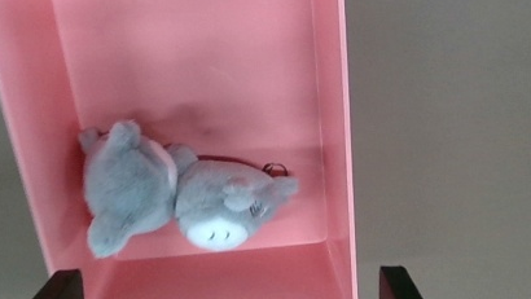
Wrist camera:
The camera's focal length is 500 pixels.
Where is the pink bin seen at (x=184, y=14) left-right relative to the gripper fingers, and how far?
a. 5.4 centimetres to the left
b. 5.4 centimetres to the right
a

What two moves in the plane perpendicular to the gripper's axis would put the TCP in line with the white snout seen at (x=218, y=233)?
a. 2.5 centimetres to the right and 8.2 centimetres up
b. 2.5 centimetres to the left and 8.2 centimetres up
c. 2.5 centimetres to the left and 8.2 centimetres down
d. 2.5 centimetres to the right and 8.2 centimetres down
c

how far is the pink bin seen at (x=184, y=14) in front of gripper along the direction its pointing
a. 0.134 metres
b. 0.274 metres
b

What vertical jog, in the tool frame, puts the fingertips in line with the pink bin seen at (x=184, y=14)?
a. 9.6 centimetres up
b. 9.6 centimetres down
a

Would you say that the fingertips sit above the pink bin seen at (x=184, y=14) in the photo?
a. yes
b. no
b

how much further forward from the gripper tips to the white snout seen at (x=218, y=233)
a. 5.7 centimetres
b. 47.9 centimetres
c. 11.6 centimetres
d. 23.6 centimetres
d

